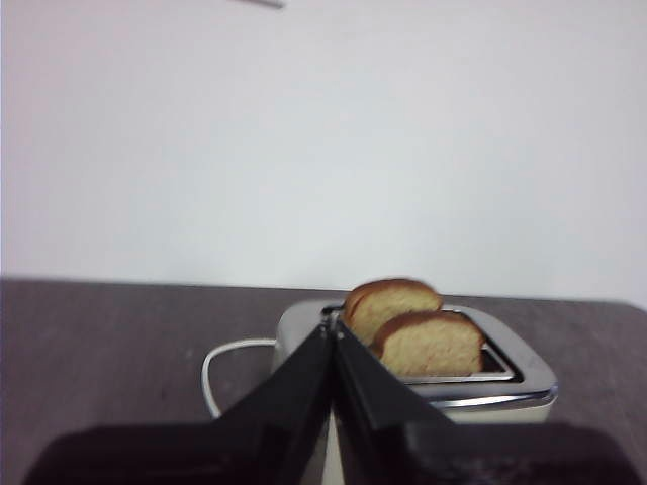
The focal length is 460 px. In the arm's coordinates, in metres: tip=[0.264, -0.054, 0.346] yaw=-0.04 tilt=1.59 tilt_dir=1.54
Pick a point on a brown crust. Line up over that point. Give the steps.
Brown crust: pixel (402, 320)
Spot straight below the gripper: below the picture
Offset right in the picture ~ 0.078 m
Offset up in the picture ~ 0.221 m
Picture right, in the arm's axes = (cos(yaw), sin(yaw)) = (cos(-0.04), sin(-0.04)) = (0.999, -0.040)
Picture up, in the arm's axes = (-sin(yaw), cos(yaw)) = (0.040, 0.999)
Move = offset right * picture right + offset up * picture up = 0.078 * (0.999, -0.040) + 0.221 * (0.040, 0.999) = (0.087, 0.218) m
New position = tip + move = (0.264, -0.054) + (0.087, 0.218) = (0.351, 0.164) m
Length of the move = sqrt(0.087**2 + 0.218**2) = 0.235 m
Already lined up (within 0.02 m)? 0.235 >= 0.02, so no
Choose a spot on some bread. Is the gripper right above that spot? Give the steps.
Bread: pixel (421, 343)
Spot straight below the gripper: below the picture
Offset right in the picture ~ 0.095 m
Offset up in the picture ~ 0.217 m
Picture right, in the arm's axes = (cos(yaw), sin(yaw)) = (cos(-0.04), sin(-0.04)) = (0.999, -0.040)
Picture up, in the arm's axes = (-sin(yaw), cos(yaw)) = (0.040, 0.999)
Move = offset right * picture right + offset up * picture up = 0.095 * (0.999, -0.040) + 0.217 * (0.040, 0.999) = (0.104, 0.213) m
New position = tip + move = (0.264, -0.054) + (0.104, 0.213) = (0.368, 0.159) m
Length of the move = sqrt(0.104**2 + 0.213**2) = 0.237 m
Lined up (within 0.02 m)? 0.237 >= 0.02, so no
